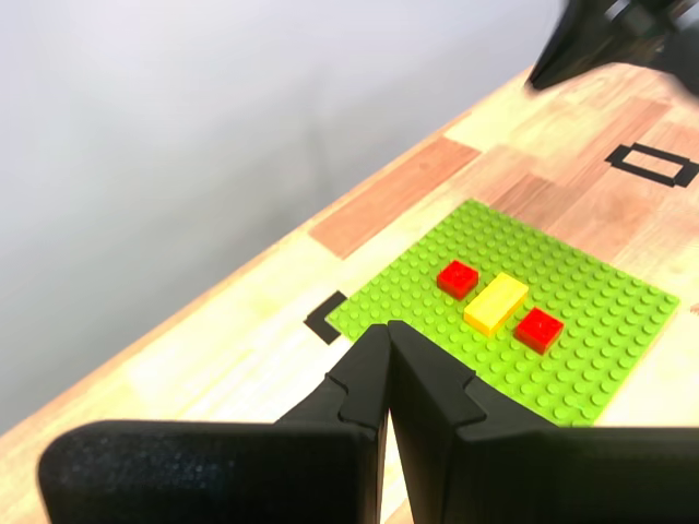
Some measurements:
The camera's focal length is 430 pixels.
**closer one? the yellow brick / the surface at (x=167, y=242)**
The yellow brick.

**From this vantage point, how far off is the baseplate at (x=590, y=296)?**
Around 44.1 cm.

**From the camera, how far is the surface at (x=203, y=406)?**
Around 42.5 cm.

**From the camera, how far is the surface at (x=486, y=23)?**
Around 144.2 cm.

